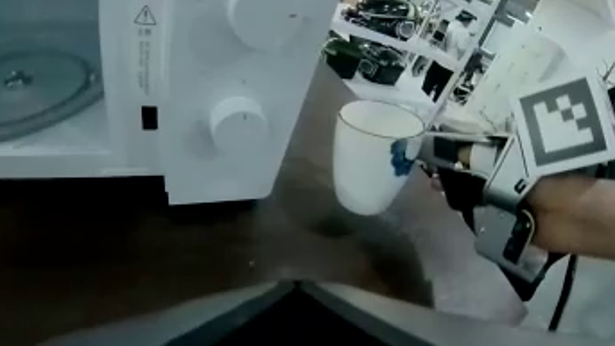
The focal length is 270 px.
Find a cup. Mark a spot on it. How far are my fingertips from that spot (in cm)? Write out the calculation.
Where the fingertips would meet: pixel (315, 281), depth: about 11.0 cm
Cup: pixel (381, 147), depth: about 23.3 cm
Ahead = object depth - fingertip depth = 23.3 - 11.0 = 12.3 cm
Right of the fingertips: about 6.7 cm
Down from the fingertips: about -6.2 cm
Straight-line distance = sqrt(ahead^2 + right^2 + down^2) = sqrt(12.3^2 + 6.7^2 + (-6.2)^2) = 15.3 cm
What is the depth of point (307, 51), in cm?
16.4
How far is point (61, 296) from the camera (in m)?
0.138
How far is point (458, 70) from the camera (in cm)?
192.8
